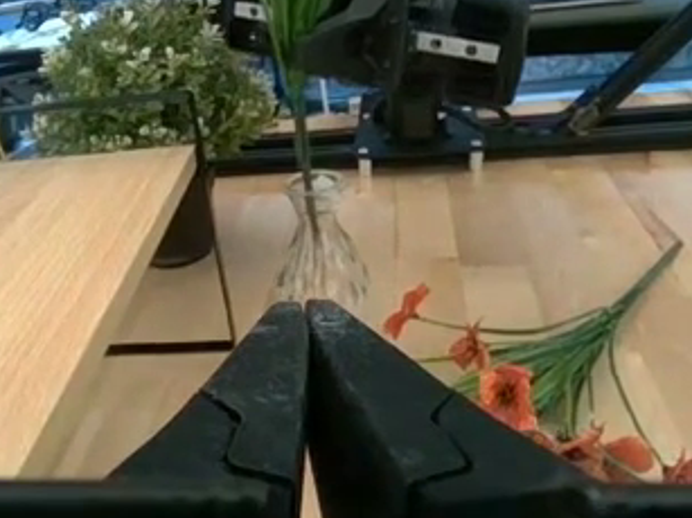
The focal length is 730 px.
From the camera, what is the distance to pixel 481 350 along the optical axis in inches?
17.71

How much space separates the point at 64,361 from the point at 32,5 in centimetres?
231.9

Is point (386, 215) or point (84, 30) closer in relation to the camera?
point (84, 30)

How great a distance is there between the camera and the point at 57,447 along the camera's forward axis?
22.3 centimetres

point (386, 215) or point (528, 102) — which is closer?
point (386, 215)

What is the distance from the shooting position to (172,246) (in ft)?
1.948

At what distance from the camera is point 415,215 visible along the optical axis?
65.6cm

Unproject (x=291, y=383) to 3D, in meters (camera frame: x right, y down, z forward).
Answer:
(-0.006, 0.013, 0.079)

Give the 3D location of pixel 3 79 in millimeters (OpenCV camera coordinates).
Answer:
(-869, -455, 1725)

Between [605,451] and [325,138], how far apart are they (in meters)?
0.485

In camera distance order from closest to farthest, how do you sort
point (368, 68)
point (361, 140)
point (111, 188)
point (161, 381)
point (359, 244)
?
point (111, 188) < point (368, 68) < point (161, 381) < point (359, 244) < point (361, 140)

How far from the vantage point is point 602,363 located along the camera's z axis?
465mm

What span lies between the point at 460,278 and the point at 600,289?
3.67 inches

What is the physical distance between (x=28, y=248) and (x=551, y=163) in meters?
0.533

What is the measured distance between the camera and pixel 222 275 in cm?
55.5

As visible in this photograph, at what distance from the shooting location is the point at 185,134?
1.669ft

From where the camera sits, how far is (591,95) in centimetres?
71.8

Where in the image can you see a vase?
[318, 242]
